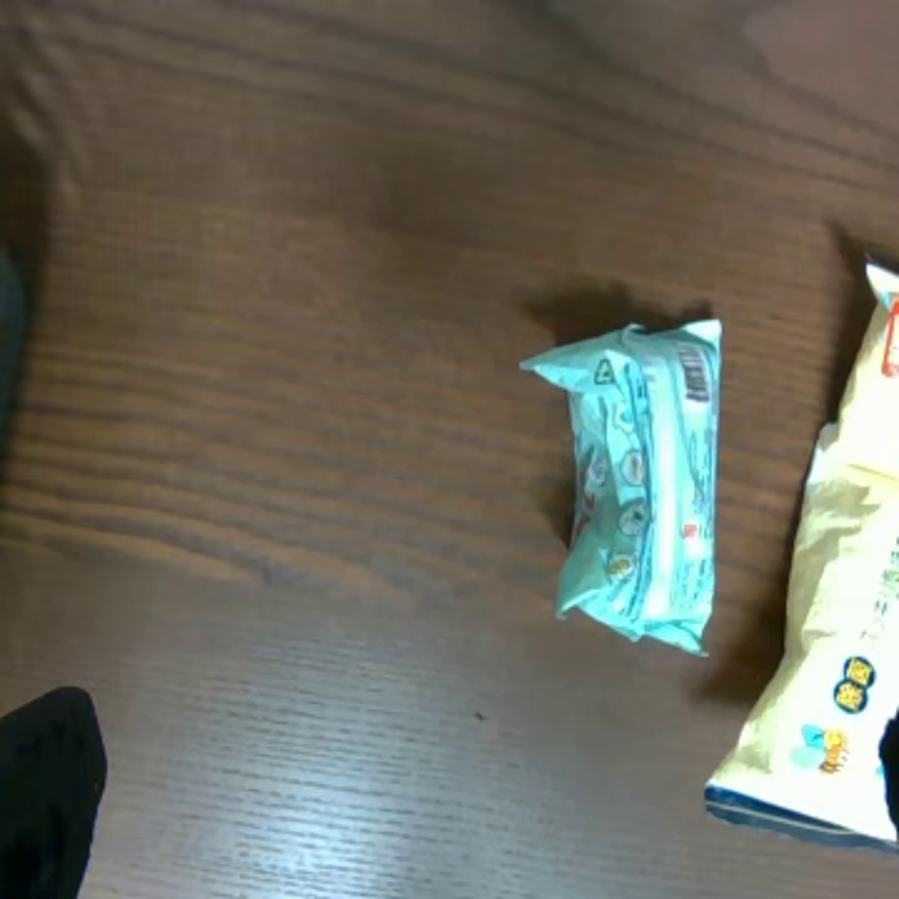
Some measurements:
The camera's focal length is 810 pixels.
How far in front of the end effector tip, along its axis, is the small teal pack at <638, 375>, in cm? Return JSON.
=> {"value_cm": 19.2}
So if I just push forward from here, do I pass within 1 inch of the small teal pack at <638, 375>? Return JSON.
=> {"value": false}
